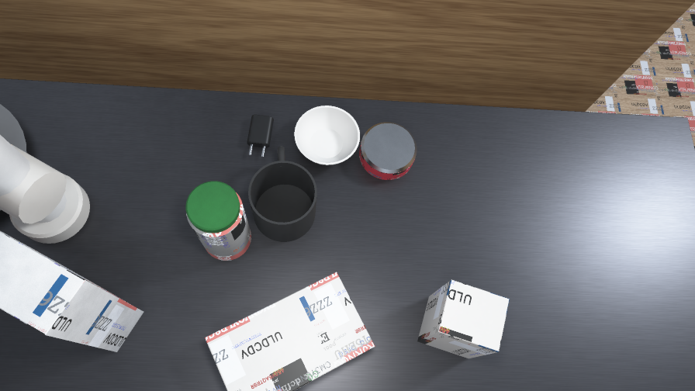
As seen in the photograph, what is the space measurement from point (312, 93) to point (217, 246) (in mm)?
620

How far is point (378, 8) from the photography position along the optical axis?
0.954m

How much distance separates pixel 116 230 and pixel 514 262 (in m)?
0.577

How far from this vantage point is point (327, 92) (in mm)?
1222

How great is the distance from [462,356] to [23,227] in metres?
0.617

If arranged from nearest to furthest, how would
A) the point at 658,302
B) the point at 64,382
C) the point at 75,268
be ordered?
the point at 64,382 < the point at 75,268 < the point at 658,302

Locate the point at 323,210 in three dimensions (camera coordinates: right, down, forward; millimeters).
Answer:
(-36, 22, 804)

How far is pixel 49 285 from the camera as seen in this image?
0.527 metres

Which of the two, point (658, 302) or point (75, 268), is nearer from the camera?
point (75, 268)

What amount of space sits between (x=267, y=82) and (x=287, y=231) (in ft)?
1.799

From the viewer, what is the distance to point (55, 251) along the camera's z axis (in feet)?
2.465

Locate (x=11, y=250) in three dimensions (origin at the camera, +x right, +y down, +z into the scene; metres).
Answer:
(-0.332, 0.055, 0.536)

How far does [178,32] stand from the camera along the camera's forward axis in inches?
40.42

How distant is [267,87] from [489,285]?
2.225ft

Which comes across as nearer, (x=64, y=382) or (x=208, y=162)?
(x=64, y=382)

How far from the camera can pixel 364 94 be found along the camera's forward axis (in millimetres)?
1226

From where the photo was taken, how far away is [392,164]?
2.626 ft

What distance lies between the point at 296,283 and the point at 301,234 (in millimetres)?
69

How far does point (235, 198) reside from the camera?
25.41 inches

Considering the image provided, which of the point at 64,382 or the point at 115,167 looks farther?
the point at 115,167

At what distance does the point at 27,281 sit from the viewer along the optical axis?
1.729 feet

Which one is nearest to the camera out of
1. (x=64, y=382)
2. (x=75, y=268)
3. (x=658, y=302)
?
(x=64, y=382)

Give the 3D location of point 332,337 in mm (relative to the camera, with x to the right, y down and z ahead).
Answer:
(-19, 182, 695)
